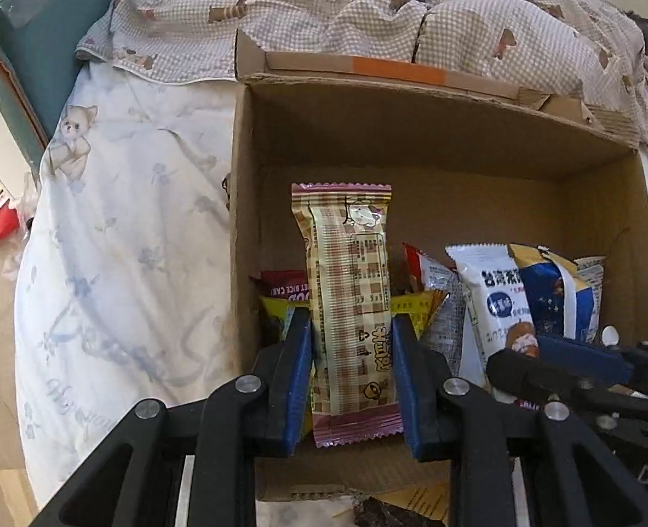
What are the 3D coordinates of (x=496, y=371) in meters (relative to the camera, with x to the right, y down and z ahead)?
(0.073, 0.048, 0.126)

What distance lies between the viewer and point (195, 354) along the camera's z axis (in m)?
0.22

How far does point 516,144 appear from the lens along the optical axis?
18.4cm

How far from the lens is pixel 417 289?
20.1 cm

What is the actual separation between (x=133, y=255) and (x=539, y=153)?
0.33 m

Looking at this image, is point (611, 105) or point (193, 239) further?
point (611, 105)

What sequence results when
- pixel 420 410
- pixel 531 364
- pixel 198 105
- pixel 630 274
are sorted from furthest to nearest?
pixel 198 105 > pixel 630 274 > pixel 531 364 > pixel 420 410

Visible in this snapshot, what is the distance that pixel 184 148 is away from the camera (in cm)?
31.3

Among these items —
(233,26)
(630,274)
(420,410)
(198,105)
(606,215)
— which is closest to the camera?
(420,410)

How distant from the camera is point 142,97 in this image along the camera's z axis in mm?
341

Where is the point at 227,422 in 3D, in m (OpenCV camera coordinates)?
(-0.022, 0.035, 0.067)

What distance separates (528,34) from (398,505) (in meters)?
0.51

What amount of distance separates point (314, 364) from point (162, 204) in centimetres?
23.5

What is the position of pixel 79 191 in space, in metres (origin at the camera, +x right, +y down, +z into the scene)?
(-0.251, -0.066, 0.273)

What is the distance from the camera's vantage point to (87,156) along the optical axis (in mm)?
295

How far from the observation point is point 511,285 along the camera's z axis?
15.1cm

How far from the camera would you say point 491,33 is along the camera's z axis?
1.018 ft

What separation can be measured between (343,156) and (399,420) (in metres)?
0.16

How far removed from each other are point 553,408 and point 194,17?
22.59 inches

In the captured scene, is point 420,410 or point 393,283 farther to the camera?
point 393,283

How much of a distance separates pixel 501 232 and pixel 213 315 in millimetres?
232

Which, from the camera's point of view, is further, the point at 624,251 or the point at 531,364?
the point at 624,251

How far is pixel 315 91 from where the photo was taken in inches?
5.36
